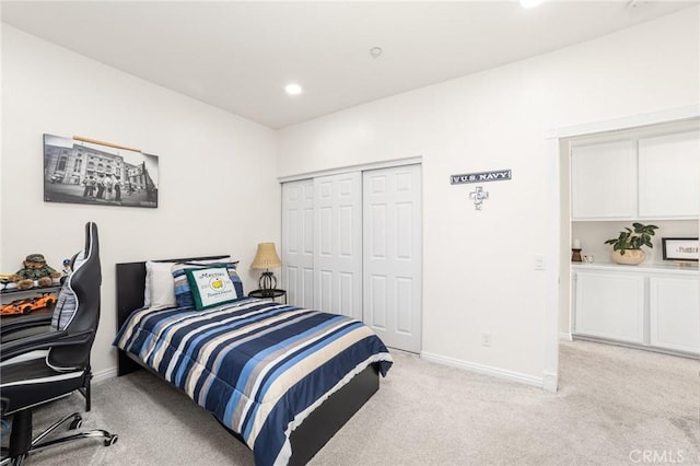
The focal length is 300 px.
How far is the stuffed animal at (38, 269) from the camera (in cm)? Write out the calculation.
Edges: (9, 277), (60, 277)
Actual size ≈ 37.3 cm
Size in the image = 60 - 9 = 51 px
Depth = focal length × actual size / size in the image = 300 × 37.3 / 51 = 219.4 cm
